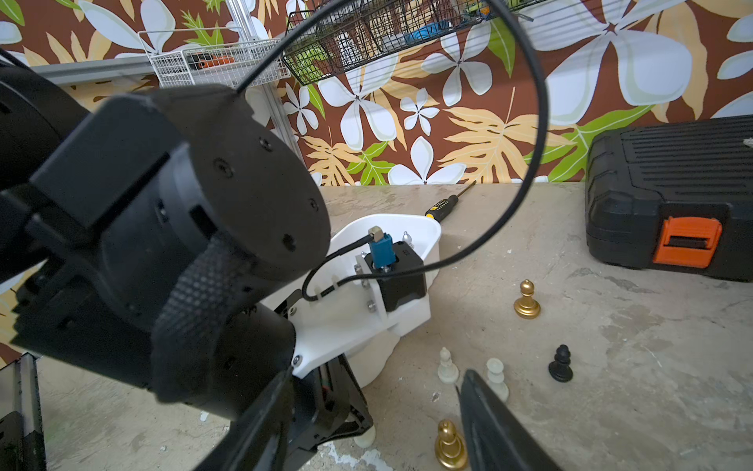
- Measure how far the yellow-tipped black screwdriver is from the gripper's fingertips.
- 0.426 m
- How far laterally do the gripper fingers have to travel to be aligned with the gold pawn located at [526, 306]?
- Right 0.161 m
